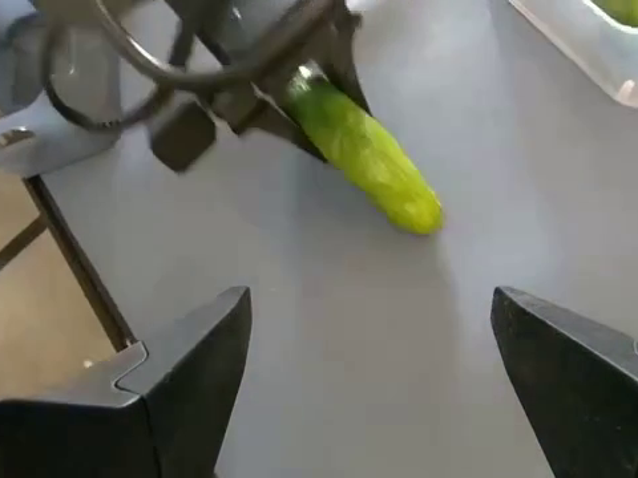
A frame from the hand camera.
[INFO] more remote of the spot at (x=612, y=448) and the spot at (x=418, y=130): The spot at (x=418, y=130)
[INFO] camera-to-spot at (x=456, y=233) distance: 0.285 metres
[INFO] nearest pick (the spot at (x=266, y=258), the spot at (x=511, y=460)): The spot at (x=511, y=460)
